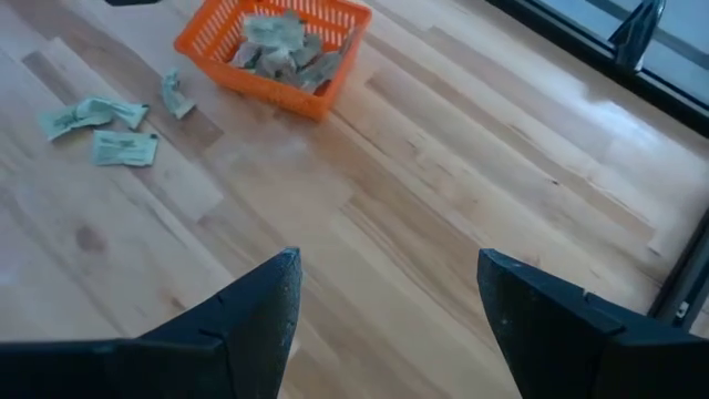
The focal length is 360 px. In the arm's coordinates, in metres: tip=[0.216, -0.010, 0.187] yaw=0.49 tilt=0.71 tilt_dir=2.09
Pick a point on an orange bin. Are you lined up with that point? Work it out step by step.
Orange bin: pixel (211, 39)
Where the gripper would land if lowered straight down: (377, 305)
Error right in the image ≈ -0.161 m
Error up in the image ≈ 0.246 m
Image right, in the arm's axes = (cos(yaw), sin(yaw)) = (cos(0.49), sin(0.49)) = (0.882, 0.471)
Image up, in the arm's axes = (-sin(yaw), cos(yaw)) = (-0.471, 0.882)
Move = error right × image right + error up × image up = -0.161 × (0.882, 0.471) + 0.246 × (-0.471, 0.882) = (-0.258, 0.141) m
Goal = tip + move = (0.216, -0.010) + (-0.258, 0.141) = (-0.042, 0.131) m
Distance to move = √((-0.258)² + 0.141²) = 0.294 m
Lined up (within 0.02 m)? 0.294 ≥ 0.02, so no
